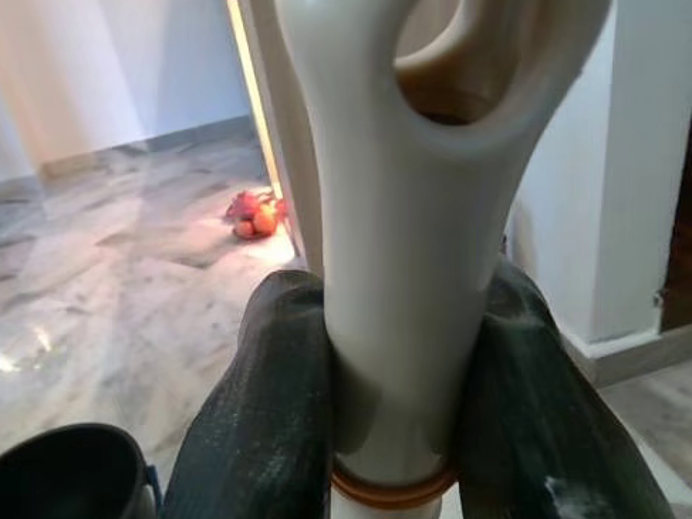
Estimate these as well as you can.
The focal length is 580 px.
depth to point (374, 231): 6 cm
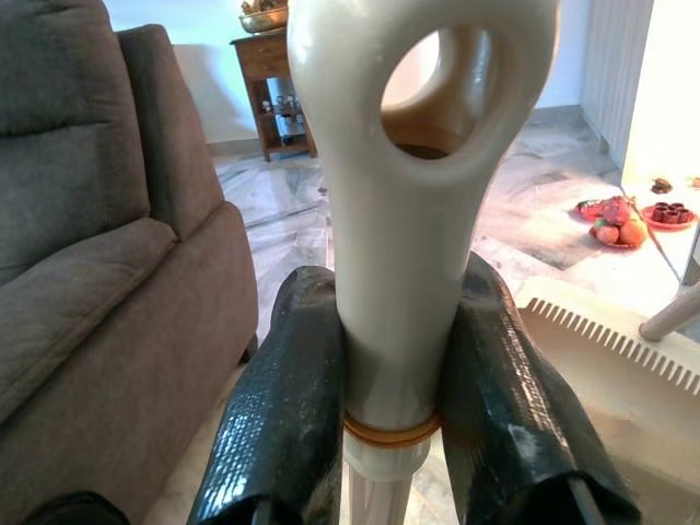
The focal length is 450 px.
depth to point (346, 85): 8 cm
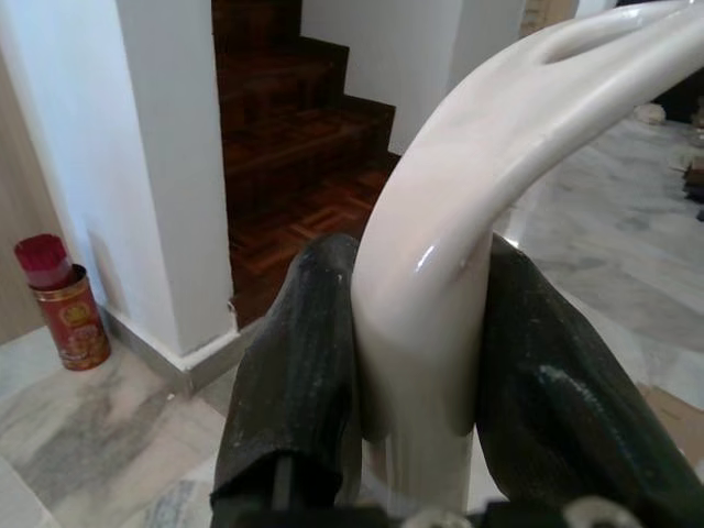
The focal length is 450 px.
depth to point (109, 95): 74 cm
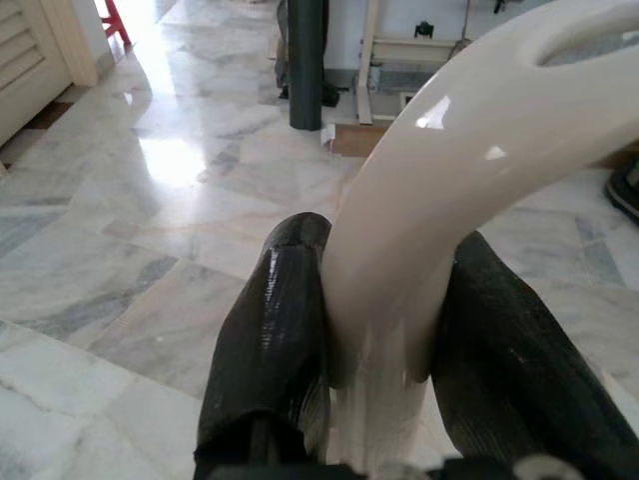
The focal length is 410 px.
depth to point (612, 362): 87 cm
